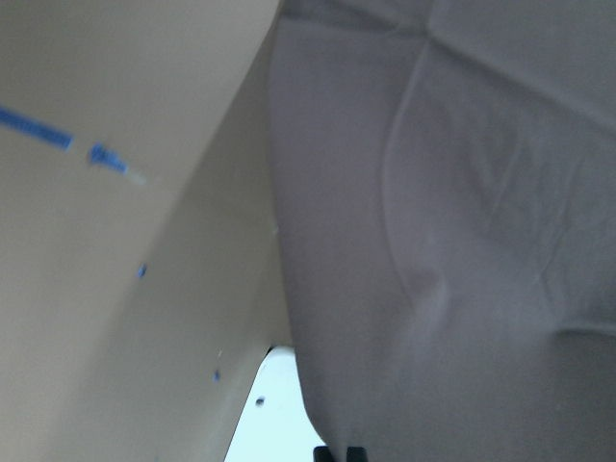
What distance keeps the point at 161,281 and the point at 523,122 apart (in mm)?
303

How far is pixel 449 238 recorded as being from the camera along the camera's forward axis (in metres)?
0.349

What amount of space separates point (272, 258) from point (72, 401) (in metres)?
0.171

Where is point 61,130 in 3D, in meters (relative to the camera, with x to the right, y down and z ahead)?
(-0.161, -0.067, 0.291)

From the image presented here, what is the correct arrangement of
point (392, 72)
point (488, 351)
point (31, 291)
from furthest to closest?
1. point (488, 351)
2. point (392, 72)
3. point (31, 291)

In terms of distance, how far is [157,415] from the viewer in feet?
1.062

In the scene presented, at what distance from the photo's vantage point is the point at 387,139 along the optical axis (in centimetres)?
33.3

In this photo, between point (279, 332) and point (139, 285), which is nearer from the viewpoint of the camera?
point (139, 285)

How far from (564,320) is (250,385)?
0.262 meters

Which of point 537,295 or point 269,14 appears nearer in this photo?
point 269,14

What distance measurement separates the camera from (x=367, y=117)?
0.329 metres

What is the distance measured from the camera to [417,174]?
0.340 m

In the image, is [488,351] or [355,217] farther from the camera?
[488,351]

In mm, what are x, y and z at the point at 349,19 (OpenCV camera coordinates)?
(30, -153, 321)

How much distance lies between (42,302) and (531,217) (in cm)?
37.0

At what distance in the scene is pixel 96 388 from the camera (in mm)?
313

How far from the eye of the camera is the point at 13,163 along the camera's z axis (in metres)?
0.287

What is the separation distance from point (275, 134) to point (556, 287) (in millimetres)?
262

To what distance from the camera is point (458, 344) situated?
1.174ft

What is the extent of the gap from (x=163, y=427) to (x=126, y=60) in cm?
25.8

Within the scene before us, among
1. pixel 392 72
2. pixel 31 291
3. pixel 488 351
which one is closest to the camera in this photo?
pixel 31 291

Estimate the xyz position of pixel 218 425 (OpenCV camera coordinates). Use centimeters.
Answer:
(-6.7, 14.3, 33.4)

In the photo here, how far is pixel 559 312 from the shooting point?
0.370 metres
